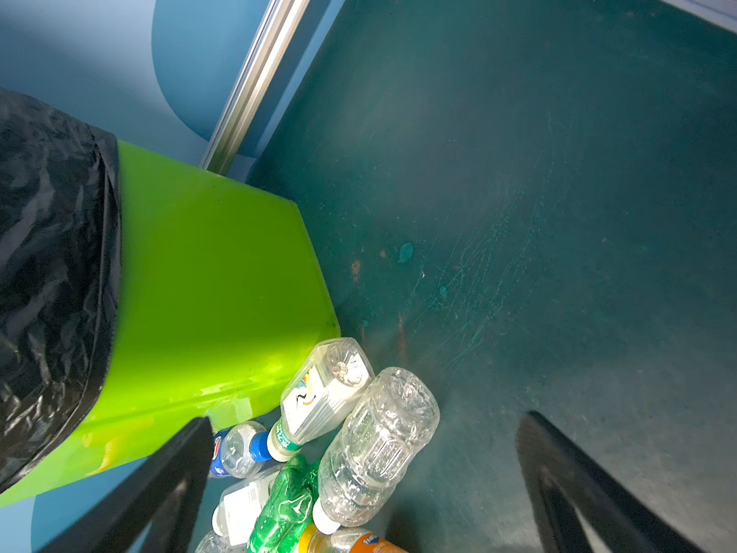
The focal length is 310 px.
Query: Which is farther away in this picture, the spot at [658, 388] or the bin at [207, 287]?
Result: The bin at [207, 287]
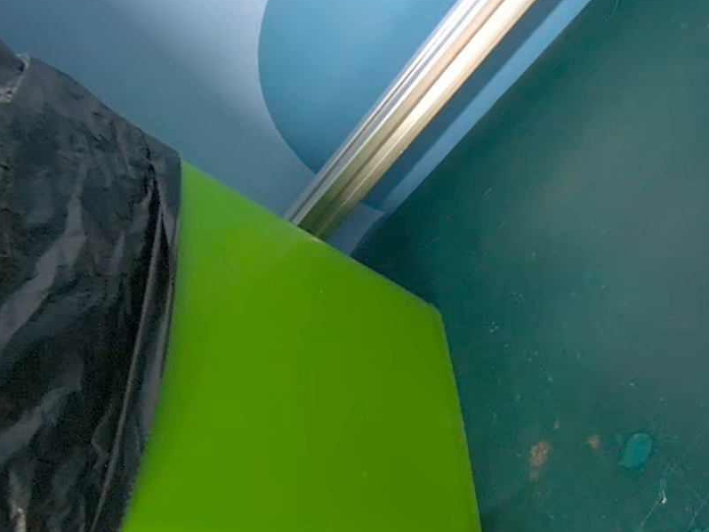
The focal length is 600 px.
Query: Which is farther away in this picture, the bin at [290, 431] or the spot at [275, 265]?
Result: The spot at [275, 265]
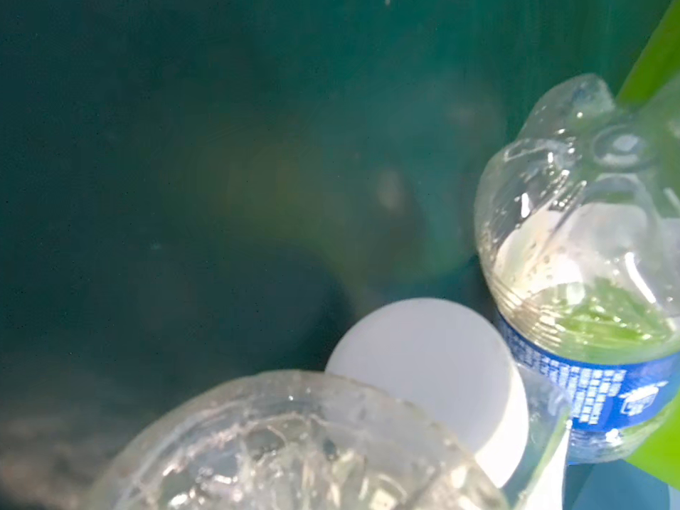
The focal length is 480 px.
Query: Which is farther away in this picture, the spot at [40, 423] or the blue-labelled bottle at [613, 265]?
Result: The blue-labelled bottle at [613, 265]
